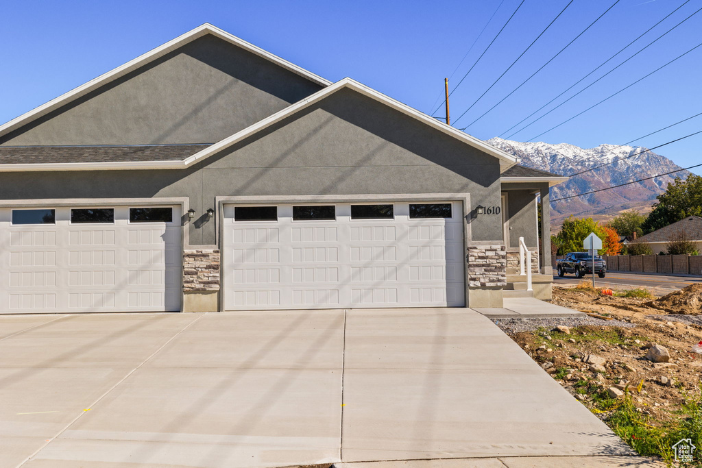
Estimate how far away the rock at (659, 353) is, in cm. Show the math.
Endpoints: (646, 354), (669, 354)
Real size: about 34.9 cm
Apparent size = 669 - 646 = 23 px
Focal length: about 470 px
Depth = focal length * real size / apparent size = 470 * 34.9 / 23 = 713.2 cm
